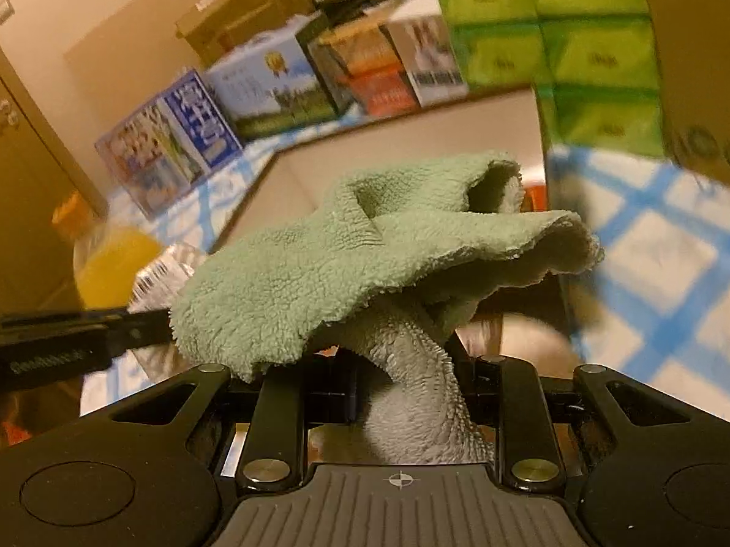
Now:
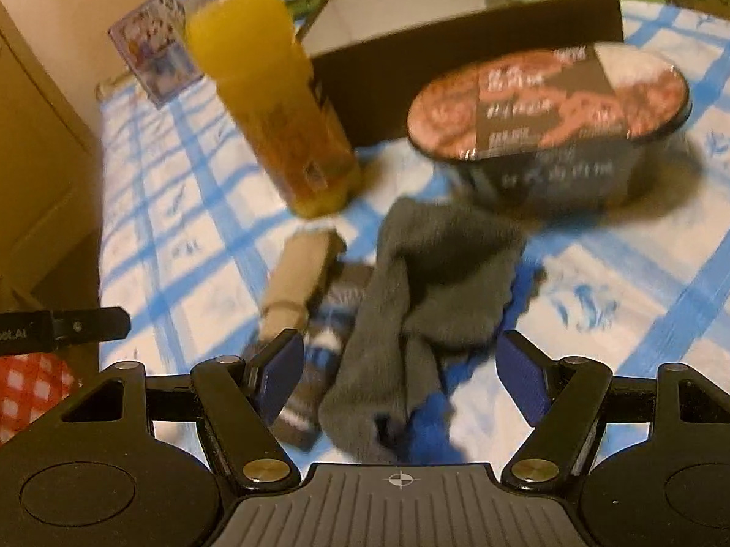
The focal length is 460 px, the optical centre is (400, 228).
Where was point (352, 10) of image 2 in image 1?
[305, 168]
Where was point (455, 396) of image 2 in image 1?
out of view
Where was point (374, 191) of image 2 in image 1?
hidden
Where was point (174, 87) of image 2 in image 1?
[164, 201]
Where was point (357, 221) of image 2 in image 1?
hidden
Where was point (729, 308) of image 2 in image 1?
out of view
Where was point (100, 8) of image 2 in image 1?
[112, 86]
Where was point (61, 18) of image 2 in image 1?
[76, 94]
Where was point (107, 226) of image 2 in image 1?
hidden
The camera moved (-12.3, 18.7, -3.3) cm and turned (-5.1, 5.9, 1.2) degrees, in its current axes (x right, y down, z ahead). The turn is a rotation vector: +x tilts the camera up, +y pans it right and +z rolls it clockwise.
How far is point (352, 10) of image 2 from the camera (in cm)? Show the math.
Match in image 1: (305, 168)
Lens distortion: too large to triangulate
Depth by eye ≈ 61.0 cm
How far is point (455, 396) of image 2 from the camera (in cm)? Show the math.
Match in image 1: out of view, so can't triangulate
Depth by eye ≈ 27.5 cm
